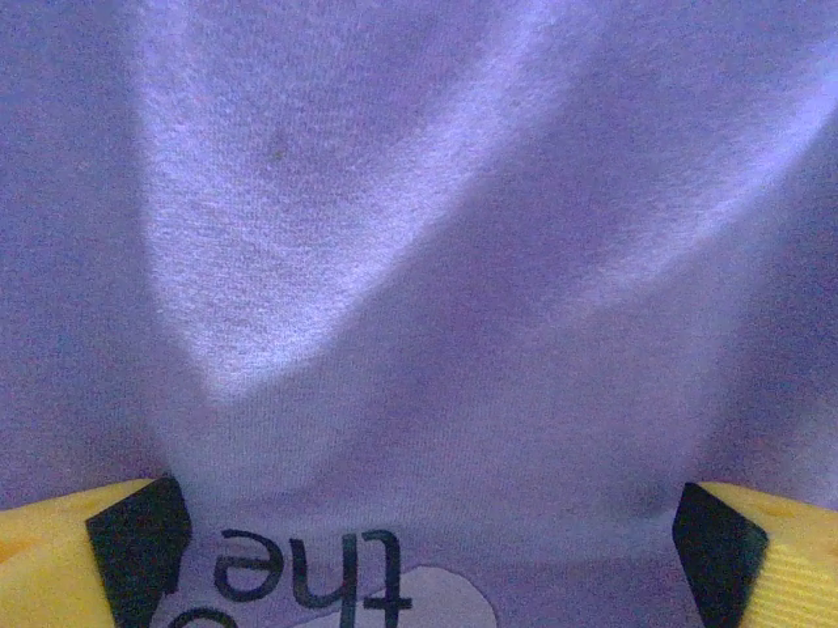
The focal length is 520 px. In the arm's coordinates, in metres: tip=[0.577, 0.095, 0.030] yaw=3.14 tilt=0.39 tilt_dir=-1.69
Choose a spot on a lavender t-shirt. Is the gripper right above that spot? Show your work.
Lavender t-shirt: pixel (434, 261)
Where the gripper would land: (424, 468)
Offset right in the image ≈ 0.001 m
Offset up in the image ≈ 0.039 m
Image right, in the arm's axes = (cos(yaw), sin(yaw)) = (cos(3.14), sin(3.14)) = (-1.000, 0.002)
Image up, in the arm's axes = (-sin(yaw), cos(yaw)) = (-0.002, -1.000)
Move = offset right * image right + offset up * image up = 0.001 * (-1.000, 0.002) + 0.039 * (-0.002, -1.000) = (-0.001, -0.039) m
Goal = tip + move = (0.577, 0.095) + (-0.001, -0.039) = (0.576, 0.056) m
Length of the move = sqrt((-0.001)^2 + (-0.039)^2) = 0.039 m
Lined up (within 0.02 m)? 0.039 >= 0.02, so no
